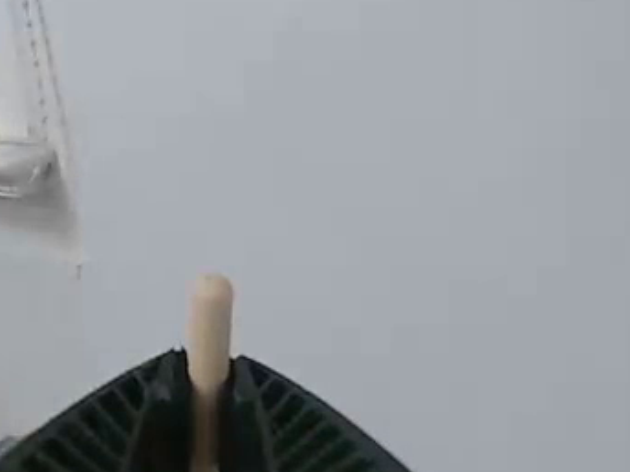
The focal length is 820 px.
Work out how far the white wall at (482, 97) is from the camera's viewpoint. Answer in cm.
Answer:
~39.8 centimeters
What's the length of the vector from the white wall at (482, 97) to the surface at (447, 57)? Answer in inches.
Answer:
~1.0 inches
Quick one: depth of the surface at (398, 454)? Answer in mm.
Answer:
~495 millimeters
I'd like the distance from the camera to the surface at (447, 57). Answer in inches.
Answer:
~15.8 inches
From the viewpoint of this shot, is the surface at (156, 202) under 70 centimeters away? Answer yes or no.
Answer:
yes
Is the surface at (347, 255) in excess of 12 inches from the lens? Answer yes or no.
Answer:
yes
